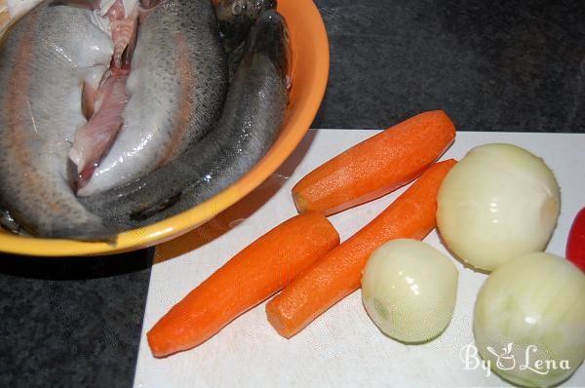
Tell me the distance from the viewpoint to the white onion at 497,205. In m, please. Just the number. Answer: 0.551
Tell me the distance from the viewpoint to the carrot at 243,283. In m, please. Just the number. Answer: 0.562
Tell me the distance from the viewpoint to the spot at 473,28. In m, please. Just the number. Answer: 0.782
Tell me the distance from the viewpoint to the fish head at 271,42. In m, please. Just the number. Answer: 0.597
